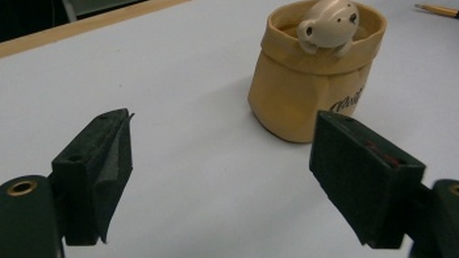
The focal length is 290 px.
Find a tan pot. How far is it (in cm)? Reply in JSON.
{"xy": [304, 83], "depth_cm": 17.9}
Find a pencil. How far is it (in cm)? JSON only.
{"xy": [457, 13], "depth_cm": 34.2}
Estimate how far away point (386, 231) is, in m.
0.07
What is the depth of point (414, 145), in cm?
20.5
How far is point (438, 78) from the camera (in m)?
0.26
